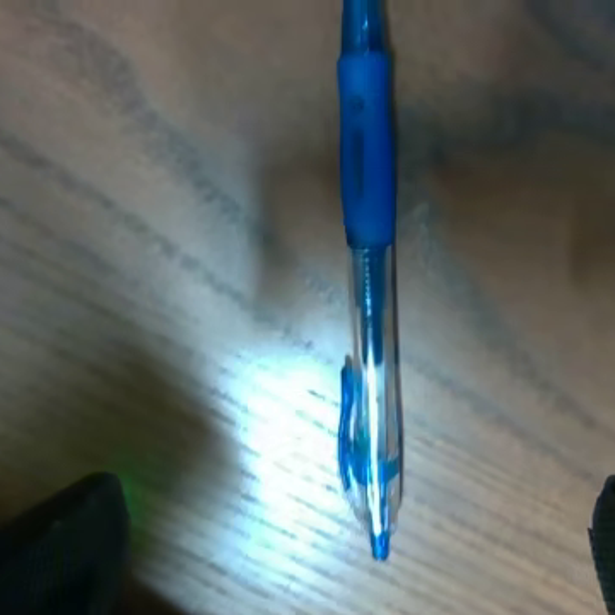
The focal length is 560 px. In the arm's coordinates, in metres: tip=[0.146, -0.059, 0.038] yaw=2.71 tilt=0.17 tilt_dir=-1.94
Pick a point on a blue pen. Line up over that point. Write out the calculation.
Blue pen: pixel (368, 275)
Spot straight below the gripper: (352, 392)
Gap right in the image ≈ 0.003 m
Gap up in the image ≈ 0.030 m
Image right, in the arm's axes = (cos(yaw), sin(yaw)) = (cos(2.71), sin(2.71)) = (-0.908, 0.418)
Image up, in the arm's axes = (-sin(yaw), cos(yaw)) = (-0.418, -0.908)
Move = gap right × image right + gap up × image up = 0.003 × (-0.908, 0.418) + 0.030 × (-0.418, -0.908) = (-0.015, -0.026) m
Goal = tip + move = (0.146, -0.059) + (-0.015, -0.026) = (0.131, -0.085) m
Length of the move = √((-0.015)² + (-0.026)²) = 0.030 m
Lined up before the move (within 0.02 m)? 0.030 ≥ 0.02, so no
